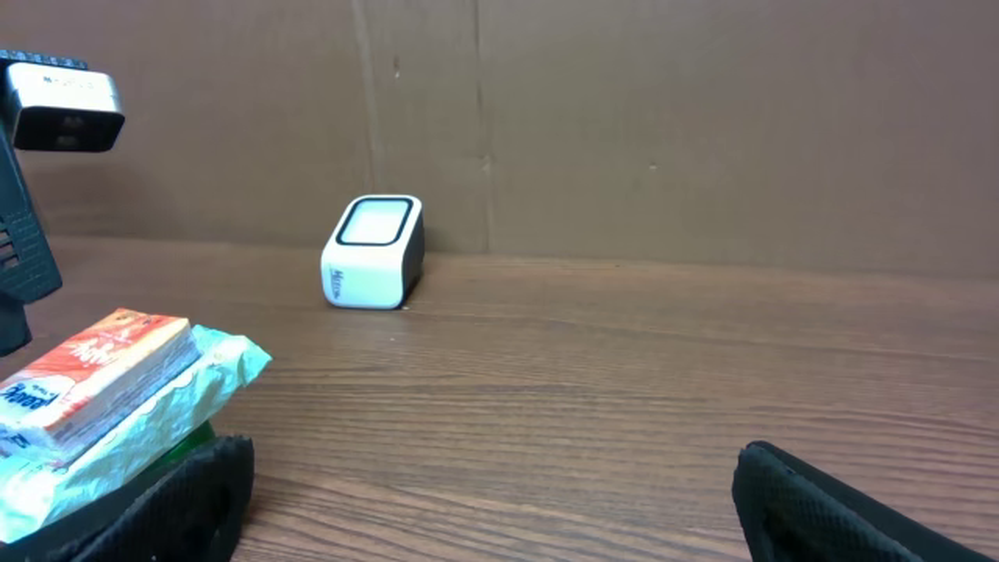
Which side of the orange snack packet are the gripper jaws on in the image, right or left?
right
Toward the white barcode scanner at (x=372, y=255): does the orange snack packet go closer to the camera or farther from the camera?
farther
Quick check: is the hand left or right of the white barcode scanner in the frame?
right
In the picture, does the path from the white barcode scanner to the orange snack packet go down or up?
down
